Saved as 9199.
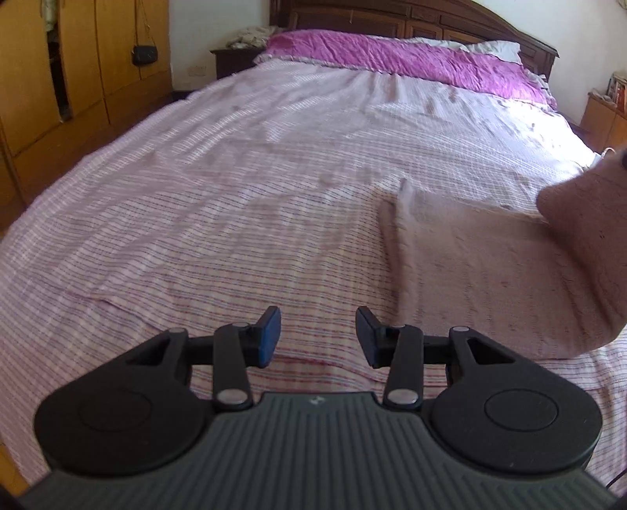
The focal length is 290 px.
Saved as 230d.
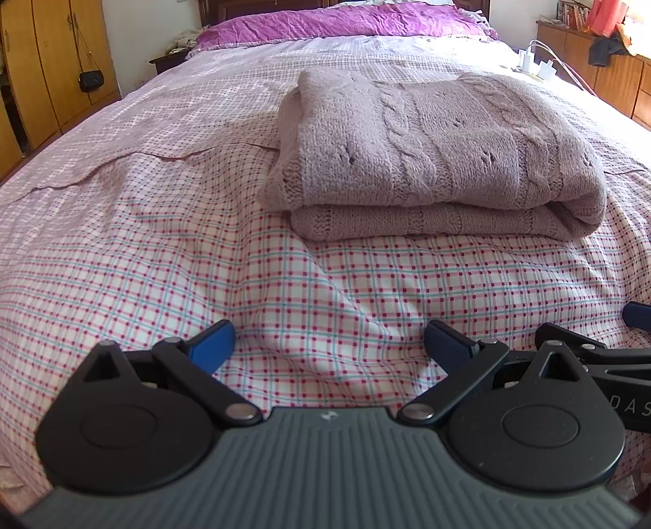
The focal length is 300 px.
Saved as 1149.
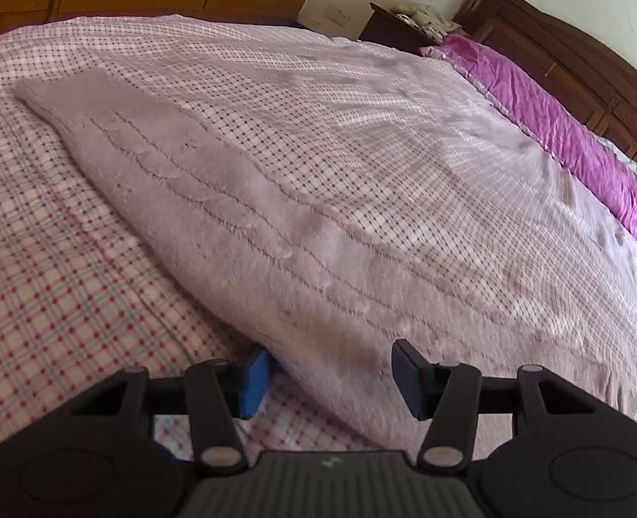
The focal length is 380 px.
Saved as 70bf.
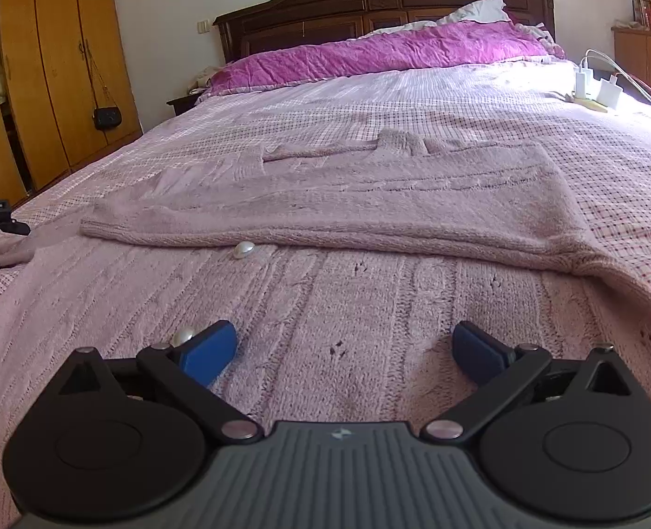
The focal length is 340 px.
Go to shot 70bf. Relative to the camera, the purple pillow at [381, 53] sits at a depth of fifty-one inches.
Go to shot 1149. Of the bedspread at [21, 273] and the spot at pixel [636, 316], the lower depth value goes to the bedspread at [21, 273].
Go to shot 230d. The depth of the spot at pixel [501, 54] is thirty-nine inches.
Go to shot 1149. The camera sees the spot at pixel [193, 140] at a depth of nine inches.
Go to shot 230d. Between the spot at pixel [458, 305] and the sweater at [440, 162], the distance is three inches.
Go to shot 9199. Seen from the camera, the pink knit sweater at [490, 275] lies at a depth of eleven inches.
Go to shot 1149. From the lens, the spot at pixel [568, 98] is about fifty-eight inches away.
